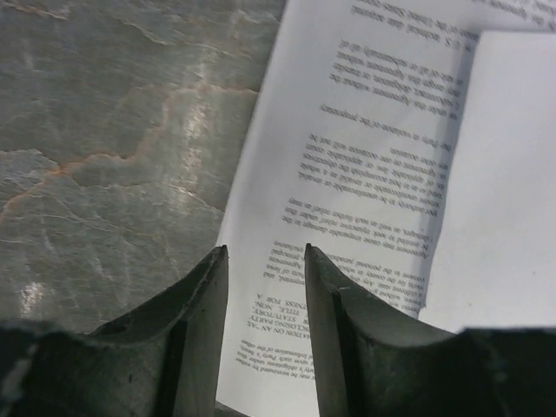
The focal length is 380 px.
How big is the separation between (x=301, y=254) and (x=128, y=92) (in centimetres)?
10.7

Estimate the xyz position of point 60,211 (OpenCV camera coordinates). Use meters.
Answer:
(-0.103, 0.001, 0.176)

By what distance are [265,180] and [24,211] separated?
0.116m

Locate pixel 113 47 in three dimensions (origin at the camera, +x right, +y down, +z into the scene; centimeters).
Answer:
(-6.7, -6.5, 15.1)

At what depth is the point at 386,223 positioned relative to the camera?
0.178 metres

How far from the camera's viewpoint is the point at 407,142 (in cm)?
16.5

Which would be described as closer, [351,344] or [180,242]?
[351,344]

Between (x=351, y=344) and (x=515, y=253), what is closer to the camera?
(x=351, y=344)

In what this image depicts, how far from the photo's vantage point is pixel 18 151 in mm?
166

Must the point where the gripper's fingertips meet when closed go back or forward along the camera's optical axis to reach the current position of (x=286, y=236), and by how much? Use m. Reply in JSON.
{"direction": "forward", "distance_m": 0.031}

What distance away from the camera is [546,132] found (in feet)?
0.536

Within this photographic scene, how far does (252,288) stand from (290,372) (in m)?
0.058

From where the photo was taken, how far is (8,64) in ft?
0.501

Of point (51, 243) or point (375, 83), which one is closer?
point (375, 83)

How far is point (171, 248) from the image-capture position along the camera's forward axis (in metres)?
0.183

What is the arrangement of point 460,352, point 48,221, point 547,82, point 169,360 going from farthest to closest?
point 48,221, point 547,82, point 169,360, point 460,352

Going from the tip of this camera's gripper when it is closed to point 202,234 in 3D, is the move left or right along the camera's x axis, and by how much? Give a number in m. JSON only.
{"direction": "left", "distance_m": 0.031}

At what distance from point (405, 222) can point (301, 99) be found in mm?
75

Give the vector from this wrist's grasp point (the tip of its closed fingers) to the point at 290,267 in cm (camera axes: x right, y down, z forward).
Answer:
(1.1, 1.0, 3.7)

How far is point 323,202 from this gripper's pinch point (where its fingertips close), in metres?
0.042

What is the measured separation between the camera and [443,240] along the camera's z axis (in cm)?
18.1

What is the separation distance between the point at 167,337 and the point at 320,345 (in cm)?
5.2

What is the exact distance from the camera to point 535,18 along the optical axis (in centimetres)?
14.8

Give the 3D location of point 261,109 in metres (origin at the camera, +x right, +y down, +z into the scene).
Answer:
(-0.007, -0.042, 0.160)

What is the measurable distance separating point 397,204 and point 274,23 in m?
0.095

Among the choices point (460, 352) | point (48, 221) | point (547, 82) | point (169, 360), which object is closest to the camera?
point (460, 352)

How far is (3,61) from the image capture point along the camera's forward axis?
0.500ft
